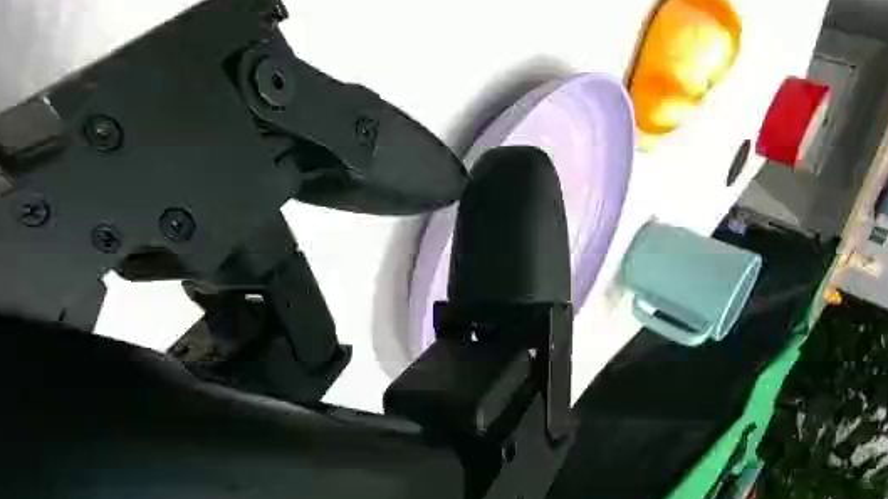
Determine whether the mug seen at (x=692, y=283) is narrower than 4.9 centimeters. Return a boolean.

false

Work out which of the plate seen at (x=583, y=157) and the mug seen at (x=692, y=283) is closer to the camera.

The plate, by the look of it.

